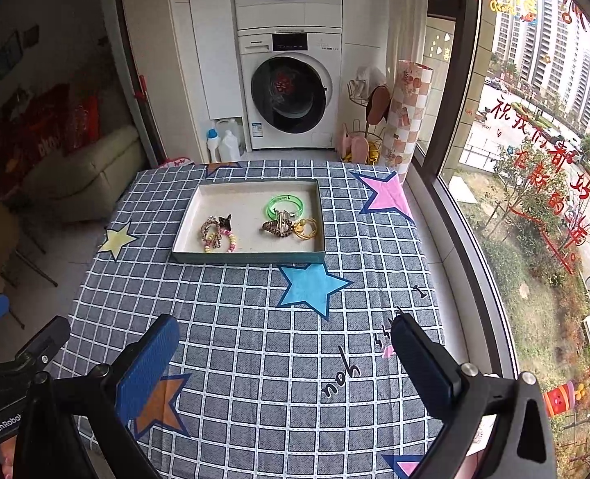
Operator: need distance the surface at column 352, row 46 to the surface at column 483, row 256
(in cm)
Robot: 131.8 centimeters
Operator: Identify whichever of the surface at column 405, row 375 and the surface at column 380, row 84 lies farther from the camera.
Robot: the surface at column 380, row 84
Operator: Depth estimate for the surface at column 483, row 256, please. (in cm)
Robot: 90.3 centimeters
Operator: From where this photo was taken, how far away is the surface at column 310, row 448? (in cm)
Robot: 26.5 centimeters
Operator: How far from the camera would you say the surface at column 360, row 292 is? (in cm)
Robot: 42.3 centimeters
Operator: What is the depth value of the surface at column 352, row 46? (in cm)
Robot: 112.9 centimeters
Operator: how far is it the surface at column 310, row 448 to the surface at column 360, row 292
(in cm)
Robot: 27.1 centimeters
